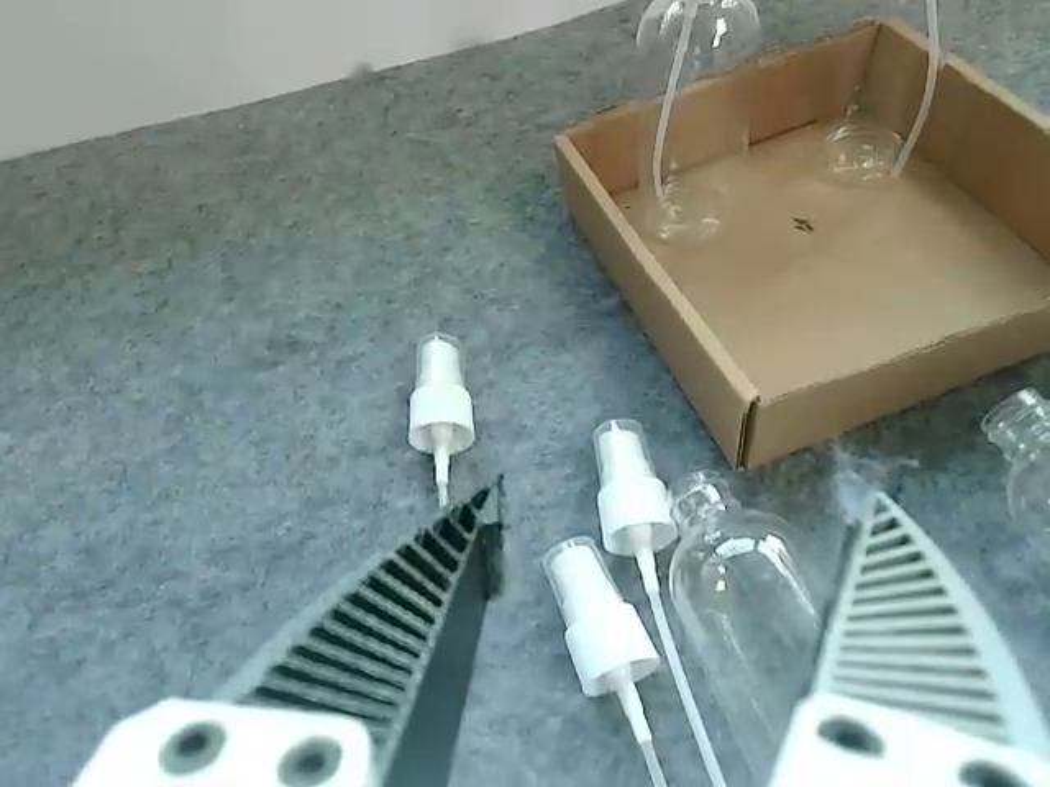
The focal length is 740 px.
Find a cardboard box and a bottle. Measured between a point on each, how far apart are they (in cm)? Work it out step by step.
Cardboard box: pixel (909, 287), depth ≈ 27.8 cm
Bottle: pixel (742, 597), depth ≈ 22.2 cm
Difference across the image ≈ 12.8 cm
Depth difference = 27.8 - 22.2 = 5.6 cm
Straight-line distance = √(difference across the image² + depth difference²) = √(12.8² + 5.6²) = 14.0 cm
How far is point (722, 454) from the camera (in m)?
0.250
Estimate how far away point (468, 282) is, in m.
0.317
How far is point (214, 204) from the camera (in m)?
0.378
